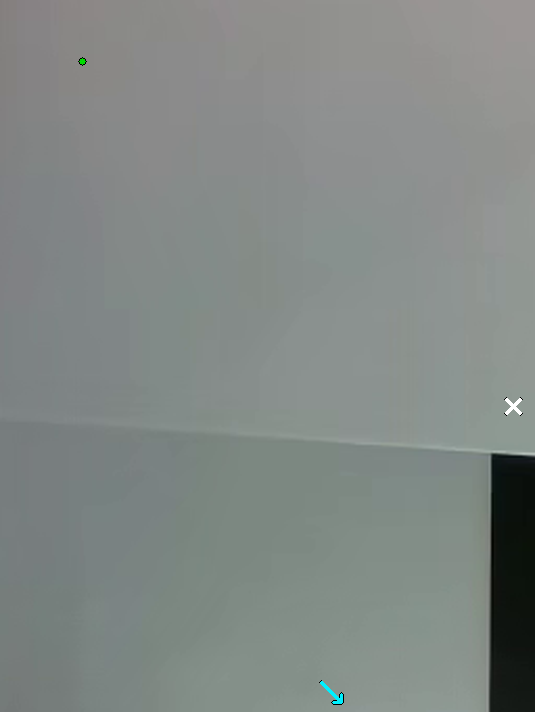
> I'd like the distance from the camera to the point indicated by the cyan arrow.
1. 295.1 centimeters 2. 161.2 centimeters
2
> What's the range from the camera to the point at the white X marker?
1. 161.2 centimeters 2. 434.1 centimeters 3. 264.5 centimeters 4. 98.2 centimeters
4
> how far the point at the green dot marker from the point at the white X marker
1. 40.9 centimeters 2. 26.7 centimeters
1
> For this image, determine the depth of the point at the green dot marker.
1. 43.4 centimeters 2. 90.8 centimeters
2
